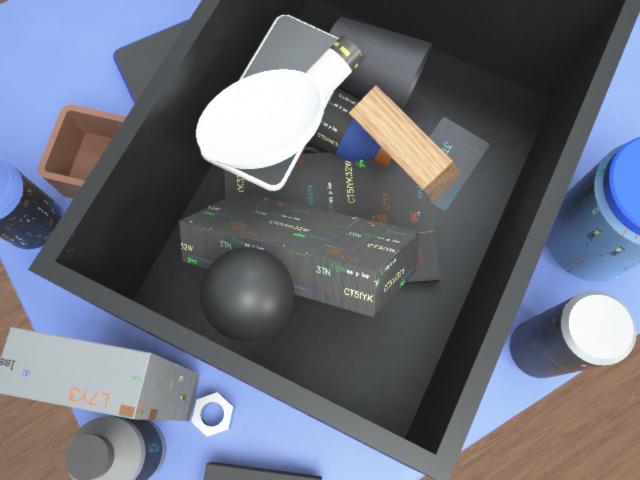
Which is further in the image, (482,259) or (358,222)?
(482,259)

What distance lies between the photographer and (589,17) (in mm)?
520

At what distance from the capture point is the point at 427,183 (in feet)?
1.579

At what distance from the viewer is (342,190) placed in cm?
59.1

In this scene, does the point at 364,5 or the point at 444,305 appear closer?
the point at 444,305

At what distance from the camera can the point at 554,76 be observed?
605 millimetres

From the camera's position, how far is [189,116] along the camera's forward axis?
514mm

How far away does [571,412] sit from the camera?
4.448 feet

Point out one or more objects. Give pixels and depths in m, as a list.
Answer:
- nut [201, 408]: 0.536 m
- ball [247, 294]: 0.413 m

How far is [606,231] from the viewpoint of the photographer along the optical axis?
486 millimetres

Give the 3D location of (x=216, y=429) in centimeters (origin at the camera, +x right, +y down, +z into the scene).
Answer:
(-8.8, 16.1, 53.1)

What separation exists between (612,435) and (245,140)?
1.199m

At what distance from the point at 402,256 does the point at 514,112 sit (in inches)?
10.09

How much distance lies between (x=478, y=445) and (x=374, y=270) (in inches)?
41.20

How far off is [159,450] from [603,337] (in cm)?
35.7

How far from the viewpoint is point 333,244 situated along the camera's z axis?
46.4 centimetres

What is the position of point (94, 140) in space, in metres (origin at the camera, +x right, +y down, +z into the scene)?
(-0.224, -0.099, 0.623)

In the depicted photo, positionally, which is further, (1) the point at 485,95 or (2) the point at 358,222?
(1) the point at 485,95
